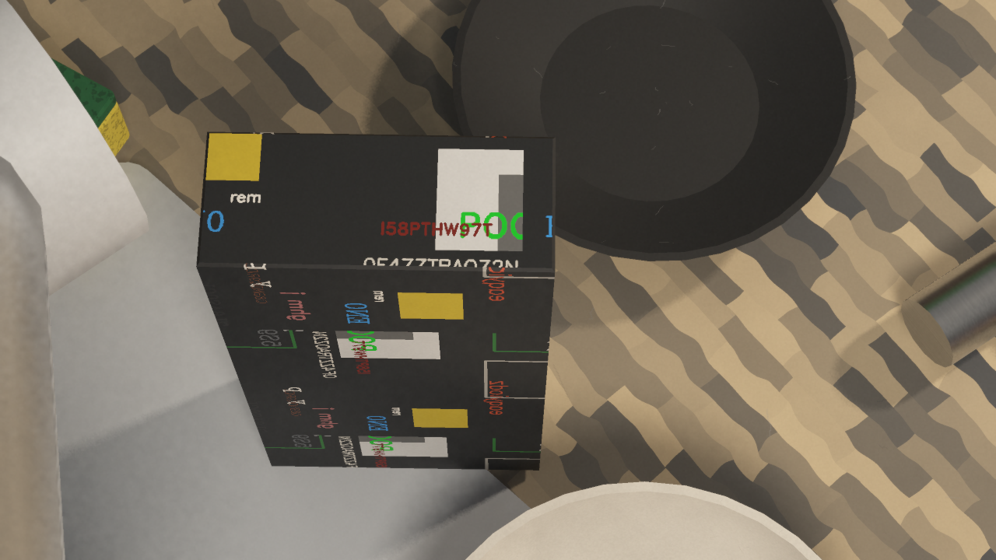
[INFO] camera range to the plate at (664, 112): 69.2cm
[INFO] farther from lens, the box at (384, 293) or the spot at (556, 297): the spot at (556, 297)
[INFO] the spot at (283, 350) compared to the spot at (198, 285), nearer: the spot at (283, 350)
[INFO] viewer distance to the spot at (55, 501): 27.6cm
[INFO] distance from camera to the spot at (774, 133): 68.5cm
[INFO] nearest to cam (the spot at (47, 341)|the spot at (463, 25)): the spot at (47, 341)
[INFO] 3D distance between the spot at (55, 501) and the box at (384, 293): 22.3cm
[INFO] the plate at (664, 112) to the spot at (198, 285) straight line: 17.6cm
